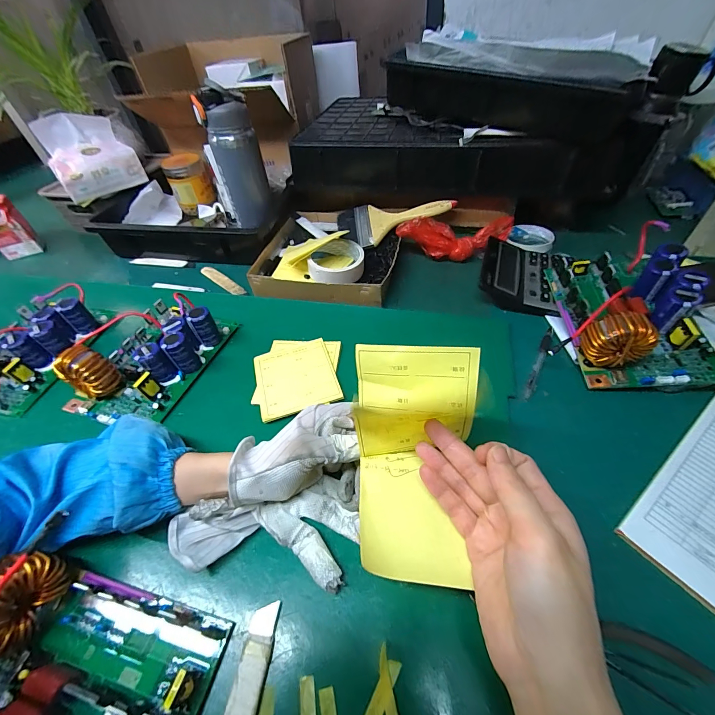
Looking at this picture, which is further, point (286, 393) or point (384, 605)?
point (286, 393)

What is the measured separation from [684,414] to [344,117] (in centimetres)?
73.7

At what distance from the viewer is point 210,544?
0.935 ft

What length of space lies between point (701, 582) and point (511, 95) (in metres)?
0.596

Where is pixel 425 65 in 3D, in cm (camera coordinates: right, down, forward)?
(10.3, -44.1, 49.5)

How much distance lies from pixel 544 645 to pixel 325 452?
173mm

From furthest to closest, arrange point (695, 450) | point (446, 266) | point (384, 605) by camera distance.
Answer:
point (446, 266) → point (695, 450) → point (384, 605)

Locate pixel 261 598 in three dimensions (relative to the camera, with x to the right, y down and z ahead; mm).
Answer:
(-79, 197, 268)

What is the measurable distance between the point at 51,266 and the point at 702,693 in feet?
3.512

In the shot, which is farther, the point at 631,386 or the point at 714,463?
the point at 631,386

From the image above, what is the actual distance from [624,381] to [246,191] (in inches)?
24.46

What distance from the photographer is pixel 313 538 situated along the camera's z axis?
11.05 inches

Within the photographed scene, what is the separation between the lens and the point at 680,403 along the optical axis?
35.9 cm

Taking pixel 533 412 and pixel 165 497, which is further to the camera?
pixel 533 412

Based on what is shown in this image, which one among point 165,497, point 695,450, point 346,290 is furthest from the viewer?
point 346,290

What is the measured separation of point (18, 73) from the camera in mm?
639

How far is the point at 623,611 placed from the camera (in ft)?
0.795

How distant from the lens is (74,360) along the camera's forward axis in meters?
0.378

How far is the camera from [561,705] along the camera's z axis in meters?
0.147

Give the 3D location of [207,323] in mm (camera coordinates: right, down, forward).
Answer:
(-198, -45, 433)

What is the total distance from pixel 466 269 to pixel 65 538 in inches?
23.64

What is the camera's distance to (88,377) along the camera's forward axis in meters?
0.382

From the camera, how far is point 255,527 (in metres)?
0.296
